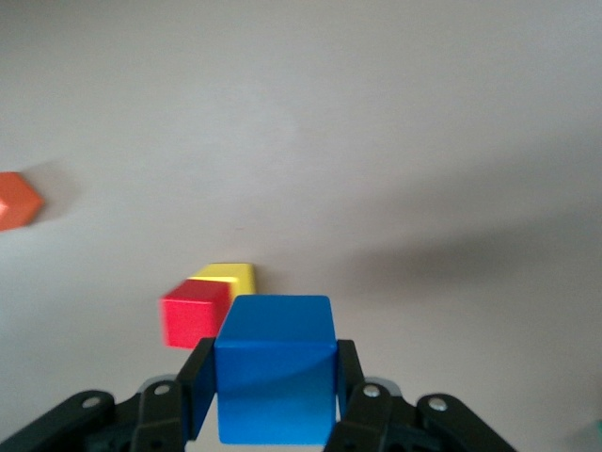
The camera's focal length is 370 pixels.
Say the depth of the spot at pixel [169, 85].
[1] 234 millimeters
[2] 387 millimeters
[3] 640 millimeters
2
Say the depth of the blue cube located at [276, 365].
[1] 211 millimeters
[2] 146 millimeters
2
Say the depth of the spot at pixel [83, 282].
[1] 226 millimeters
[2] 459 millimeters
2
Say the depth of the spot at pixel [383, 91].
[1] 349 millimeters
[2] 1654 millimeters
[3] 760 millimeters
1
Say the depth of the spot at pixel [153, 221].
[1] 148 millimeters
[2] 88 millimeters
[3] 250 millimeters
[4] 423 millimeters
4
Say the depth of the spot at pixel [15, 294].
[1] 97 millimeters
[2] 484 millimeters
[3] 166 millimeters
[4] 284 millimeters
2
